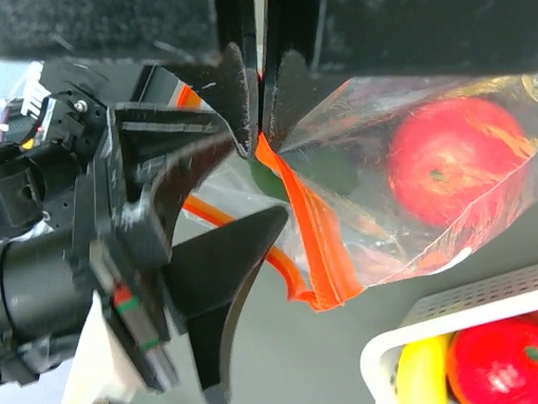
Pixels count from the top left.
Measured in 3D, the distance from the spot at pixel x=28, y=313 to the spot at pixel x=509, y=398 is 0.296 metres.
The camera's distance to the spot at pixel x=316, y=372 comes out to 0.496 metres.
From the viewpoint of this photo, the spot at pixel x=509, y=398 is 0.278 metres away.
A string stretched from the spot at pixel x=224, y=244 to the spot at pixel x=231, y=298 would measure 0.039 metres.
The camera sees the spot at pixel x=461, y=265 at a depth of 0.390 metres.
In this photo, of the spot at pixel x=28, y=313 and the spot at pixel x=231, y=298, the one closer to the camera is the spot at pixel x=28, y=313.
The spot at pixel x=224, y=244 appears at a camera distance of 0.237 metres.
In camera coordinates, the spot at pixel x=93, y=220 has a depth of 0.147 metres.
